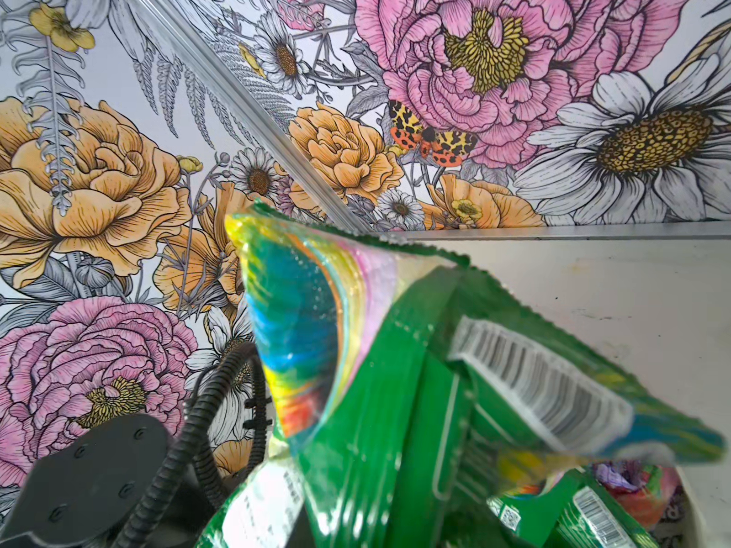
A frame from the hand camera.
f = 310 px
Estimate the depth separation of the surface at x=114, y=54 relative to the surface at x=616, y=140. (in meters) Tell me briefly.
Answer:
Something like 0.132 meters.
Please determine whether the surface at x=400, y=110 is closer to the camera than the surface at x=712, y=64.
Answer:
No.
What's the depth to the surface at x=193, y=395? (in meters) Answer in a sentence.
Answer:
I'd estimate 0.647 meters.
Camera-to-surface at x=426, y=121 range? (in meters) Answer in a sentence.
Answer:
I'd estimate 0.516 meters.
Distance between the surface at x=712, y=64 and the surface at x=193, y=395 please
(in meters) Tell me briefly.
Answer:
~0.894 meters
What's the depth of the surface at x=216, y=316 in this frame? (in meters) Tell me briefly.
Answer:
0.671 meters or so.
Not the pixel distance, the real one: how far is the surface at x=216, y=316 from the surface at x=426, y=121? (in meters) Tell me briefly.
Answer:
approx 0.558 meters
